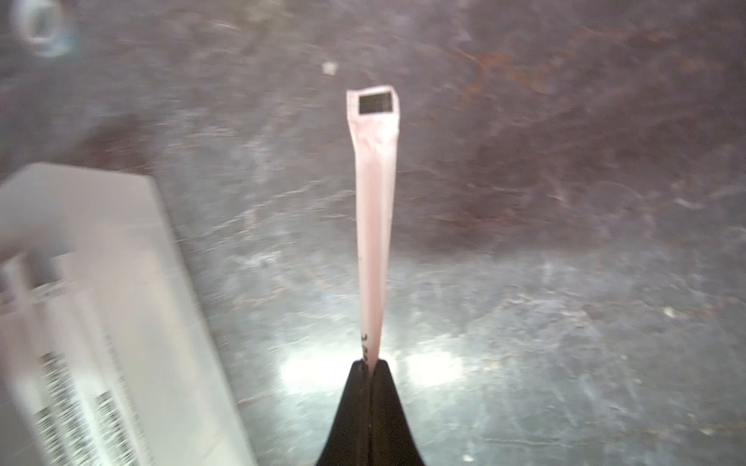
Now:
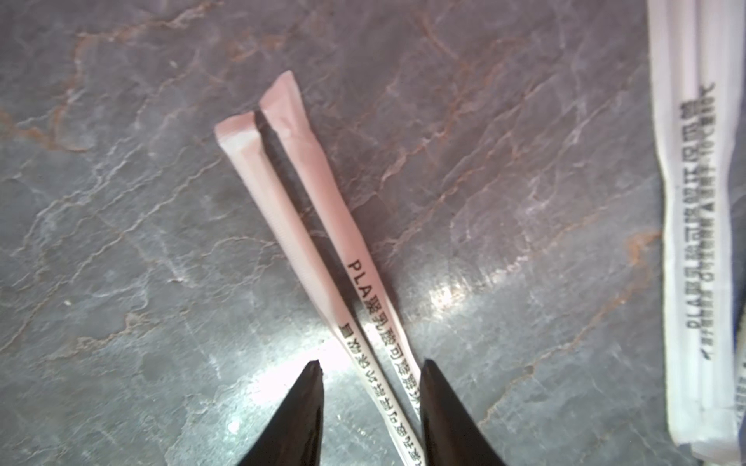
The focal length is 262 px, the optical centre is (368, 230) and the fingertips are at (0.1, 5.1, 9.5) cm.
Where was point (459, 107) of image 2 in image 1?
out of view
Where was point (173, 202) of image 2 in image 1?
[585, 145]
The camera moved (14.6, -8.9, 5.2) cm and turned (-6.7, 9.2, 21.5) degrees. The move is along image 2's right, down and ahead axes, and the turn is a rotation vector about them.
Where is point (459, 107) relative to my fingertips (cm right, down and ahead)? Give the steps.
Same point in image 1: out of view, so can't triangulate
Depth ≈ 9.7 cm
Right of the camera ≈ 3.4 cm
Down from the camera ≈ -4.2 cm
From the fingertips = (right, down, depth) − fingertips = (3.4, -4.2, 9.7) − (0.1, 5.1, 9.5) = (3.3, -9.3, 0.2) cm
Between the fingers? no
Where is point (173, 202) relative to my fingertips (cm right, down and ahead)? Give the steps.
Same point in image 1: (585, 145)
Lens distortion: small
Without the rotation = (585, 145) rotated by (6.7, -9.2, -21.5) degrees = (485, 56)
Shift in x = 485 − 173 = 312 px
Pixels from centre = 485 − 368 = 117 px
Depth = (focal length × move right − pixels from centre × move ahead) / shift = (262 × 14.6 − 117 × 5.2) / 312 = (3825.2 − 608.4) / 312 = 3216.8 / 312 = 10.3 cm
Right of the camera = (x − centre x) × depth / focal length = (173 − 368) × 10.3 / 262 = -7.7 cm
Down from the camera = (y − centre y) × depth / focal length = (202 − 230) × 10.3 / 262 = -1.1 cm
From the fingertips = (right, down, depth) − fingertips = (-7.7, -1.1, 10.3) − (0.1, 5.1, 9.5) = (-7.8, -6.2, 0.8) cm
Between the fingers? no
